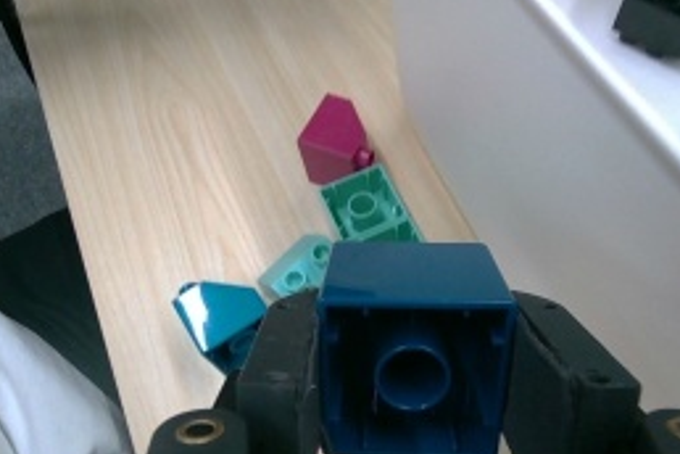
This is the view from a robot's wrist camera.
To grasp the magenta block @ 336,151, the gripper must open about 3.0 cm.
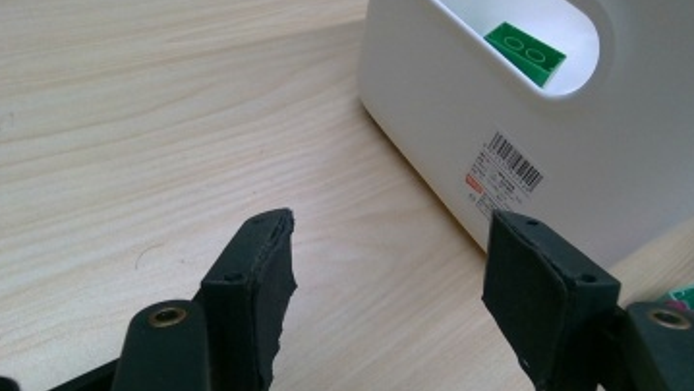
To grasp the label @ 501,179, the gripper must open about 2.7 cm.
